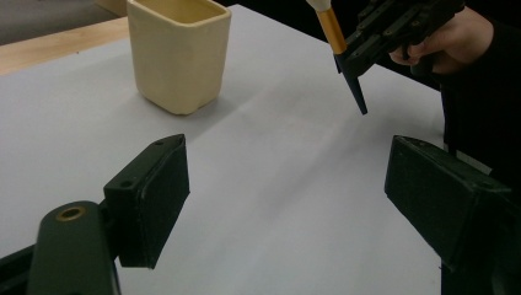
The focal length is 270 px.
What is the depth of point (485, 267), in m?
0.070
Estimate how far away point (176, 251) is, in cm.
20.9
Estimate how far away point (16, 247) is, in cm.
18.7
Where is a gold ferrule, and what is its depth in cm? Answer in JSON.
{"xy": [328, 21], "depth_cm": 20.9}
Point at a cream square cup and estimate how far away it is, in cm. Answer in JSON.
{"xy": [178, 27], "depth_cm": 23.9}
